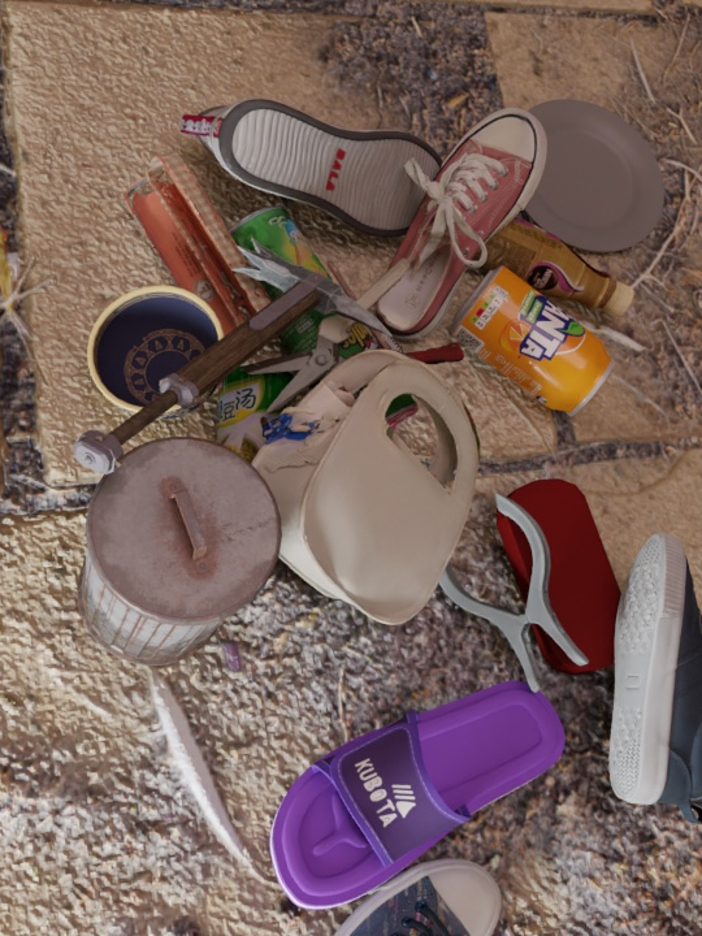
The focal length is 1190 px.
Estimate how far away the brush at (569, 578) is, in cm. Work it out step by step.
Opposite edges: (533, 481), (596, 671)
Physical size across the line of sight ≈ 17.7 cm
Size in pixels = √((596 − 533)² + (671 − 481)²) = 200 px
Distance = focal length × physical size ÷ size in pixels = 1190 × 17.7 ÷ 200 = 105.3 cm
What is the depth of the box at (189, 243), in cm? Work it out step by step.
Opposite edges: (151, 165), (247, 320)
Physical size across the line of sight ≈ 16.0 cm
Size in pixels = √((247 − 151)² + (320 − 165)²) = 182 px
Distance = focal length × physical size ÷ size in pixels = 1190 × 16.0 ÷ 182 = 104.6 cm
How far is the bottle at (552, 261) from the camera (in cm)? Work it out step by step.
Opposite edges: (491, 237), (631, 302)
Physical size across the line of sight ≈ 14.9 cm
Size in pixels = √((631 − 491)² + (302 − 237)²) = 154 px
Distance = focal length × physical size ÷ size in pixels = 1190 × 14.9 ÷ 154 = 115.1 cm
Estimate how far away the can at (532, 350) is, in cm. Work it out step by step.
Opposite edges: (469, 299), (598, 389)
Physical size across the line of sight ≈ 14.6 cm
Size in pixels = √((598 − 469)² + (389 − 299)²) = 157 px
Distance = focal length × physical size ÷ size in pixels = 1190 × 14.6 ÷ 157 = 110.7 cm
